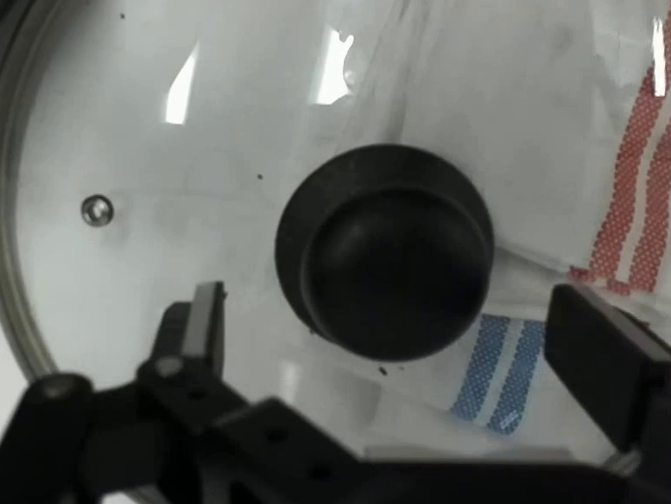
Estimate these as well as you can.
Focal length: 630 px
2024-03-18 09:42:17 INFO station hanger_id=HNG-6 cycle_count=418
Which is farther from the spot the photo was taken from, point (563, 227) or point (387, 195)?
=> point (563, 227)
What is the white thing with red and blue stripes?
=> A cloth, like a dish towel
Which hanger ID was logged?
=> HNG-6
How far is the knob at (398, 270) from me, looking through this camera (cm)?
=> 16
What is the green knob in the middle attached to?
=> The knob is black; it's on a glass lid.
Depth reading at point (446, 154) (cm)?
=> 19
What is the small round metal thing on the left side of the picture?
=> A small metal vent hole
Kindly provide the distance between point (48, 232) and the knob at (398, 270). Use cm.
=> 12
